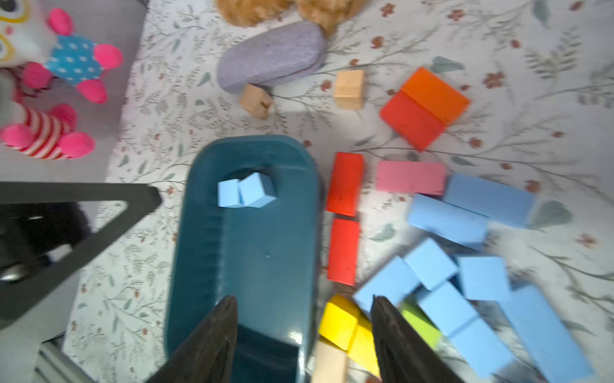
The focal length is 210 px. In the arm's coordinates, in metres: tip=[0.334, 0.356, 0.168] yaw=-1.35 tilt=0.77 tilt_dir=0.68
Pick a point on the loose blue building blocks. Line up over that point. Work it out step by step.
Loose blue building blocks: at (430, 263)
Where the gripper would land: (362, 267)
Gap right in the picture ≈ 0.062 m
Gap up in the picture ≈ 0.009 m
Picture right, in the arm's axes = (cos(yaw), sin(yaw)) = (cos(-1.35), sin(-1.35)) = (0.219, -0.976)
Picture up, in the arm's axes = (-sin(yaw), cos(yaw)) = (0.976, 0.219)
Move = gap right × picture right + gap up × picture up = 0.062 × (0.219, -0.976) + 0.009 × (0.976, 0.219) = (0.022, -0.059) m
Target = tip + move = (0.334, 0.356) + (0.022, -0.059) = (0.356, 0.297) m
Length of the move = √(0.022² + (-0.059)²) = 0.063 m
Already lined up (within 0.02 m)? 0.063 ≥ 0.02, so no
